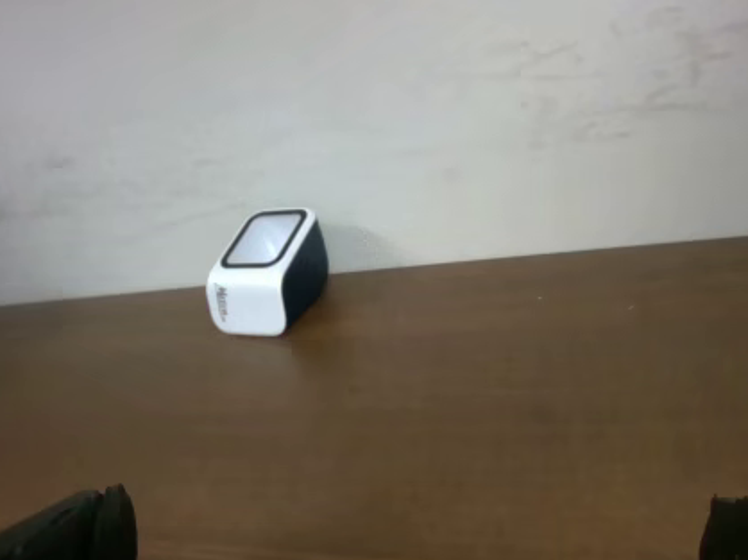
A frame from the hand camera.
the scanner width, estimated	121 mm
